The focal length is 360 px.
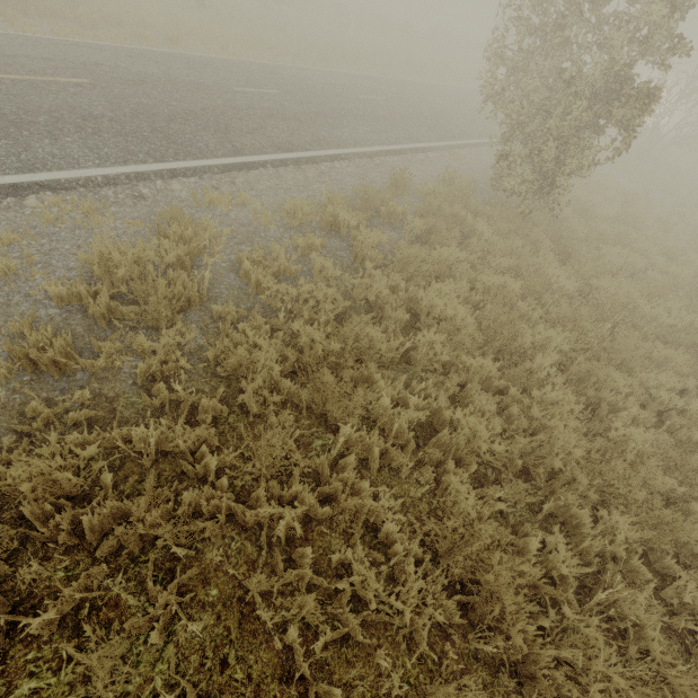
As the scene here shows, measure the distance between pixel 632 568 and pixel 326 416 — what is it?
3.37 m

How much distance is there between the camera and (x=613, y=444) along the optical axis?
4.51m

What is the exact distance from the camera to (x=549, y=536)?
3.46 meters

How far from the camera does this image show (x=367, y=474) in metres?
3.58

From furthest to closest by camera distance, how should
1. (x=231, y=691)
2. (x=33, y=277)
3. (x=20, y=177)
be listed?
(x=20, y=177) > (x=33, y=277) > (x=231, y=691)

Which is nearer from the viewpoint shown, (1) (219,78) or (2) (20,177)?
(2) (20,177)

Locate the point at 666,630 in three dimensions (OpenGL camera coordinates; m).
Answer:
(2.95, -2.62, -3.35)

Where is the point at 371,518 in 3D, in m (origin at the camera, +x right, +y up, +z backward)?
(0.21, -1.57, -3.36)

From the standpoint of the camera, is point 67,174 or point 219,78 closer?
point 67,174

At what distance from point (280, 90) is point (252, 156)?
198 inches

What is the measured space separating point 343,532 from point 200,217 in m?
5.03

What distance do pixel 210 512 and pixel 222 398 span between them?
1212mm

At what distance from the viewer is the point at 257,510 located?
9.59 ft

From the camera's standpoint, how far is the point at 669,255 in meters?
9.64

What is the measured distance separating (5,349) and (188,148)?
5.33 meters

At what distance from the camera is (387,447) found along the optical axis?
12.2 ft

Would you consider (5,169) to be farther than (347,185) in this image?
No

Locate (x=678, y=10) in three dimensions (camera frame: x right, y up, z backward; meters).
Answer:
(5.82, 5.99, -6.32)

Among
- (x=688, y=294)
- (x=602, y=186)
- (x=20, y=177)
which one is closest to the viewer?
(x=20, y=177)

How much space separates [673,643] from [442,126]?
14560 millimetres

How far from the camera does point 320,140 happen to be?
8.94 m

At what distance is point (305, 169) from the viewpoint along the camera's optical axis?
7.89m

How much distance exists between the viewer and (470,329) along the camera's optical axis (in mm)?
4812
